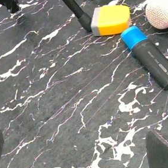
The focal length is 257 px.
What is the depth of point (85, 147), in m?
0.280
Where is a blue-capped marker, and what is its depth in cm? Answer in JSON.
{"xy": [151, 57], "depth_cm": 30.5}
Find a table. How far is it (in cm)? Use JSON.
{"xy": [75, 166], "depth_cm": 27.1}
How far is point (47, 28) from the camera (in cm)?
42.4
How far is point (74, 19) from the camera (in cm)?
41.5
